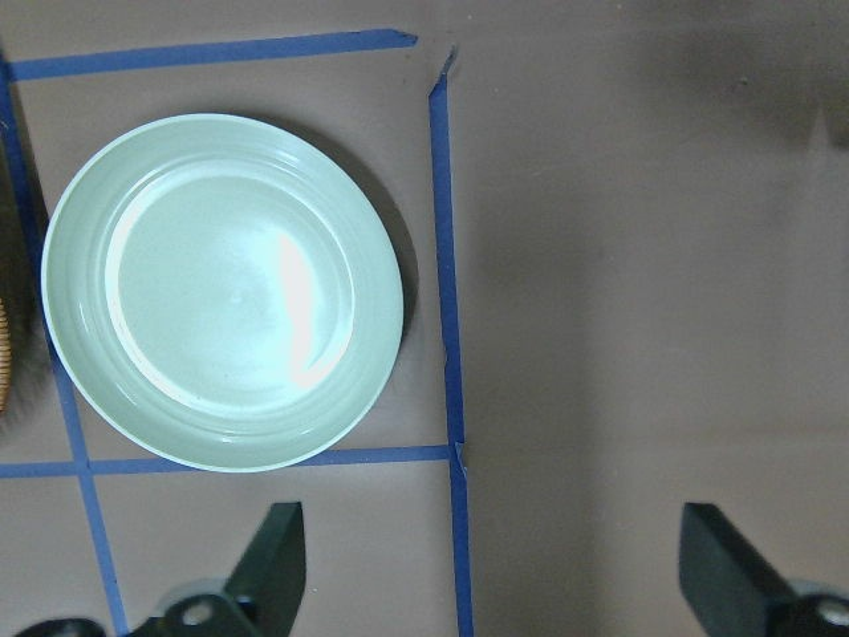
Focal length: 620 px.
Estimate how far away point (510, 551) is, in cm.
40.6
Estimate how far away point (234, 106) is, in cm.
33.6
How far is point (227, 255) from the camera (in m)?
0.353
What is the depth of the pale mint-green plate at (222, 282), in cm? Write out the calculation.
Real span ≈ 19.7 cm
Edge pixels: (43, 292), (401, 292)
Apparent span = 401 − 43 = 358 px
Distance from the camera = focal length × real span / apparent span = 620 × 19.7 / 358 = 34.1 cm
